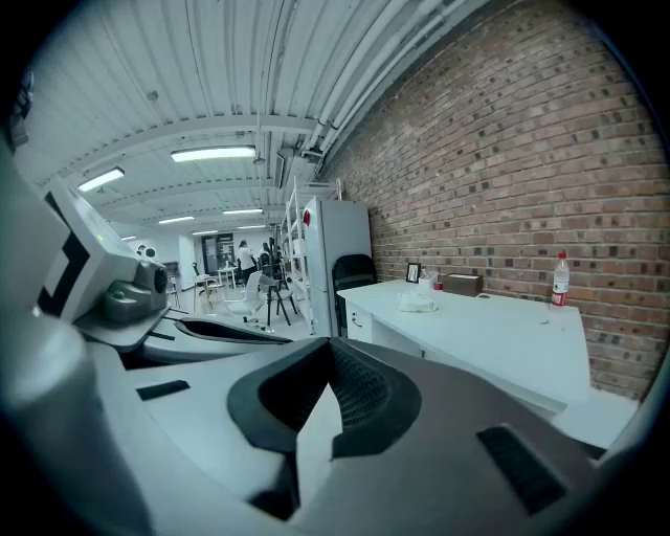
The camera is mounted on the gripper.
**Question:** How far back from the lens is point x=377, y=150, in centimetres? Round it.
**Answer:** Approximately 133 centimetres.

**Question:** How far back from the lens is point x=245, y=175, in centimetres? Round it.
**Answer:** Its depth is about 300 centimetres.

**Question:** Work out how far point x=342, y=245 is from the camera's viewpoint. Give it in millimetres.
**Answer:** About 1416 millimetres.

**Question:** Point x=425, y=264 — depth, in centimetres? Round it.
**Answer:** About 105 centimetres.

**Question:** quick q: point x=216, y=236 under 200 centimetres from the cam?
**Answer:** Nope

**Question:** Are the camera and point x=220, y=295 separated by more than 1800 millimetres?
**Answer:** Yep

